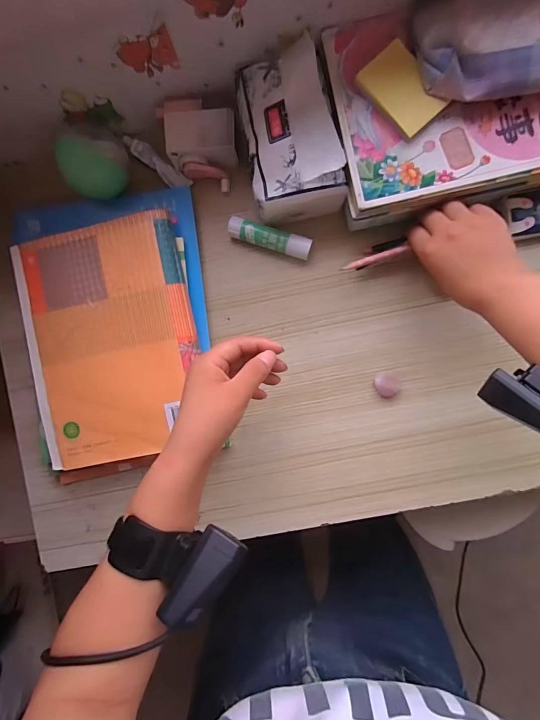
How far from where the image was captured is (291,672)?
0.360 metres

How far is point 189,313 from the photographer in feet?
1.346

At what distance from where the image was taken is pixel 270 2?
13.62 inches

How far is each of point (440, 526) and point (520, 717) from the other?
0.798 m

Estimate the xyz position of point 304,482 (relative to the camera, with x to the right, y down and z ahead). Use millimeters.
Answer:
(41, 146, 441)

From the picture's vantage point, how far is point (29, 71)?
16.27 inches

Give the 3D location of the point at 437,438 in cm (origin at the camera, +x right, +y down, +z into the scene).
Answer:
(19.8, 9.3, 43.8)

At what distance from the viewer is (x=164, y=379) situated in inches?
15.84

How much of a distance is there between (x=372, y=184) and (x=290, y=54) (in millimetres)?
148

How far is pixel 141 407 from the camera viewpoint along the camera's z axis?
407 mm

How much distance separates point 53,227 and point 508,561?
1508 millimetres

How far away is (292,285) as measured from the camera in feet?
1.418

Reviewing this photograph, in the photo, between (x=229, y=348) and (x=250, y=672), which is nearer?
(x=229, y=348)

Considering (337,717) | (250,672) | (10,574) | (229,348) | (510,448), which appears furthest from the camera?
(10,574)

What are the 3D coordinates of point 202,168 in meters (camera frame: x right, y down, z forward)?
(-0.077, -0.217, 0.419)

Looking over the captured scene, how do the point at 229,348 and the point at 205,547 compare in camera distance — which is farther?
the point at 229,348

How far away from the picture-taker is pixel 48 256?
42.0 centimetres

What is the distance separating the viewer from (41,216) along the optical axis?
1.440 feet

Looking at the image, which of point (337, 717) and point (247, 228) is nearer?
point (337, 717)

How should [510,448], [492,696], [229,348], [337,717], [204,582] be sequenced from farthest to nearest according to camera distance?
[492,696]
[510,448]
[229,348]
[204,582]
[337,717]

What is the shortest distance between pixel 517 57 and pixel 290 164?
0.685 feet

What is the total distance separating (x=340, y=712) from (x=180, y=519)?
15.6 cm

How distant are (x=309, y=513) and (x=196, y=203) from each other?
1.294ft
